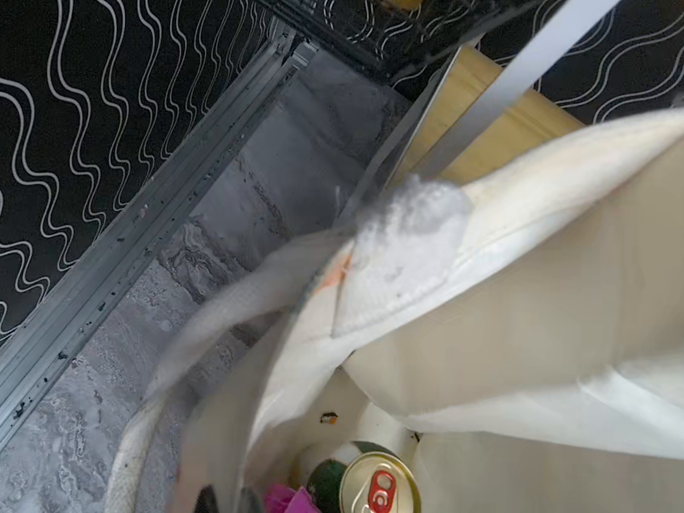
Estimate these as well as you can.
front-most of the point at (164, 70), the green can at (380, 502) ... green can at (380, 502)
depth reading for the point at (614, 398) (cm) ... 15
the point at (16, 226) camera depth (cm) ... 24
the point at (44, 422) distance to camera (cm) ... 28
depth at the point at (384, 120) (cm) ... 56
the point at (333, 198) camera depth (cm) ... 48
